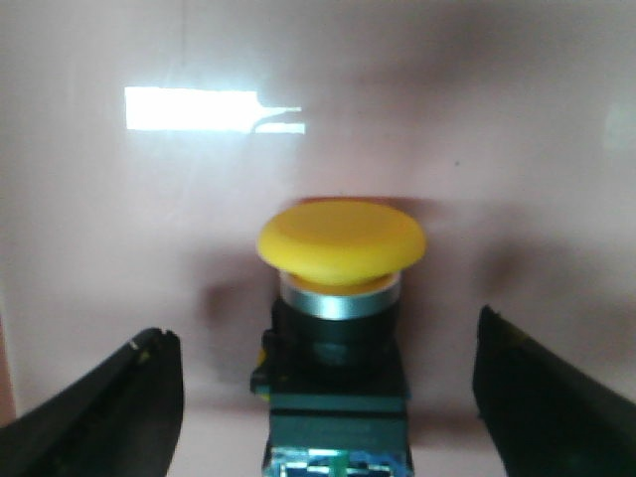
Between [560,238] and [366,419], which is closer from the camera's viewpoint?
[366,419]

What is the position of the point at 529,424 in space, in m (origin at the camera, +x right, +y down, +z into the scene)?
(0.039, 0.036, 0.090)

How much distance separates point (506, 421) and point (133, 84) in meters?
0.12

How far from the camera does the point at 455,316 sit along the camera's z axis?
0.466 ft

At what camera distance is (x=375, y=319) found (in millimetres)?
109

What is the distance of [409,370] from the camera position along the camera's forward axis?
14.7cm

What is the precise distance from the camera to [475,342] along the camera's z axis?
0.14 m

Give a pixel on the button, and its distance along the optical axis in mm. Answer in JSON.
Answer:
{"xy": [341, 247], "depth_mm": 102}

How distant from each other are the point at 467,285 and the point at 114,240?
0.331 ft

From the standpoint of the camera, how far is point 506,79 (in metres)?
0.12

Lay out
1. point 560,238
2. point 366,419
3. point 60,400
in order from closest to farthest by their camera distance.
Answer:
point 60,400 < point 366,419 < point 560,238

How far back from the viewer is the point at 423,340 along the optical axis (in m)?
0.14

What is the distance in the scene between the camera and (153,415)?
0.10 metres

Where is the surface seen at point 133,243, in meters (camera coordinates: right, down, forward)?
(-0.051, 0.005, 0.139)

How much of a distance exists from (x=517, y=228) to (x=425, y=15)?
0.200 feet

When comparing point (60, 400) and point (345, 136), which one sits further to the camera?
point (345, 136)

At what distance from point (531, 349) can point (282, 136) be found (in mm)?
78

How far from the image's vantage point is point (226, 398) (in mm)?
151
